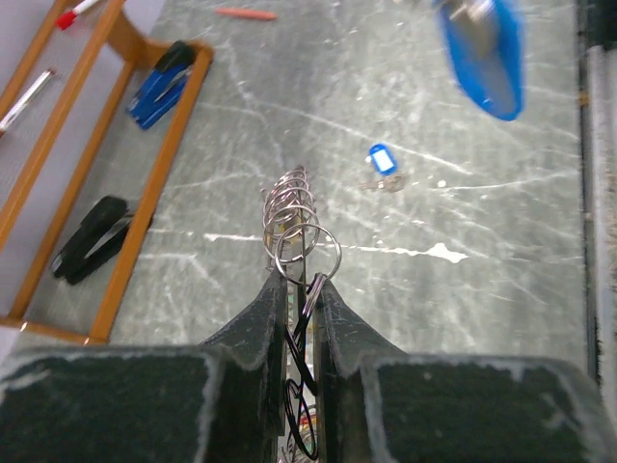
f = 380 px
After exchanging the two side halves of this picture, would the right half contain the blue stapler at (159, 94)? yes
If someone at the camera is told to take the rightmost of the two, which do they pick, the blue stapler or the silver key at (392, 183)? the silver key
